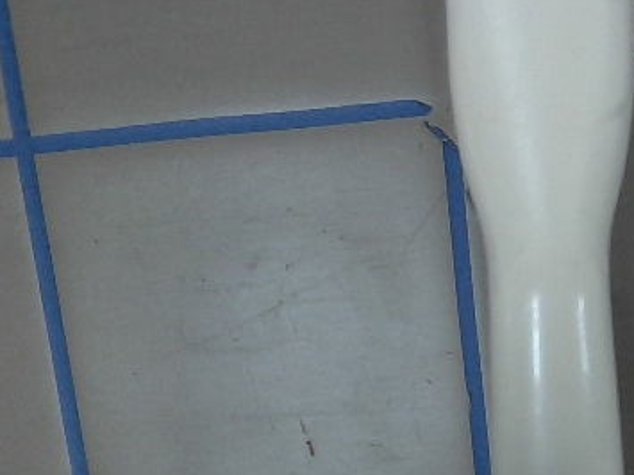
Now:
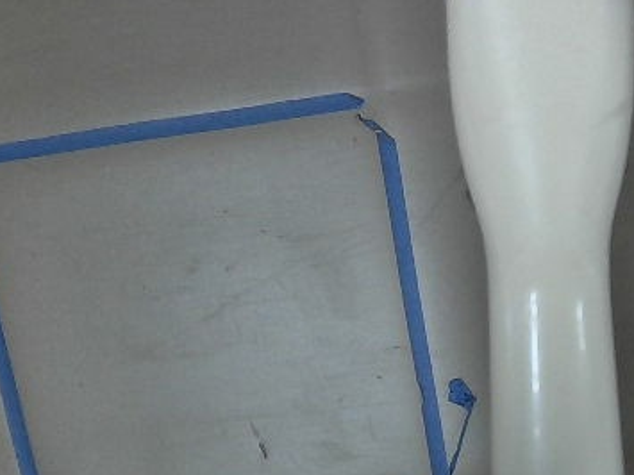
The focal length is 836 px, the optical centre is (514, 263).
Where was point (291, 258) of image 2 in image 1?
[351, 259]
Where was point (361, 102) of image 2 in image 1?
[429, 110]
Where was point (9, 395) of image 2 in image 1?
[64, 380]
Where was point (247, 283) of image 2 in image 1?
[305, 281]
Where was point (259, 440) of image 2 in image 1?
[307, 437]
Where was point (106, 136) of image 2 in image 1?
[176, 130]
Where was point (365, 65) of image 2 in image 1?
[435, 73]
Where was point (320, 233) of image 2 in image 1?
[380, 236]
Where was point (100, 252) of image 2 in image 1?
[163, 244]
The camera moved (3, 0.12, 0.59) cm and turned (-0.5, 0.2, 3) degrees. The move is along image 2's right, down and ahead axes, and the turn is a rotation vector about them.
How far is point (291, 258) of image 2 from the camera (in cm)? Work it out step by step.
Same point in image 1: (351, 259)
Lens distortion: small
Without the rotation = (351, 259) rotated by (0.5, -0.2, -3) degrees = (348, 260)
Shift in x = 348 - 291 = 57 px
Pixels from centre = 348 - 514 = -166 px
Depth = (focal length · move right - pixels from centre · move ahead) / shift = (836 · 3 - (-166) · 0.59) / 57 = (2508 - (-97.94)) / 57 = 2605.94 / 57 = 45.7 cm
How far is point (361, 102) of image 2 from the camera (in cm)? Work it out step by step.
Same point in image 1: (429, 110)
Lens distortion: small
Without the rotation = (429, 110) rotated by (0.5, -0.2, -3) degrees = (418, 107)
Shift in x = 418 - 361 = 57 px
Pixels from centre = 418 - 514 = -96 px
Depth = (focal length · move right - pixels from centre · move ahead) / shift = (836 · 3 - (-96) · 0.59) / 57 = (2508 - (-56.64)) / 57 = 2564.64 / 57 = 45.0 cm
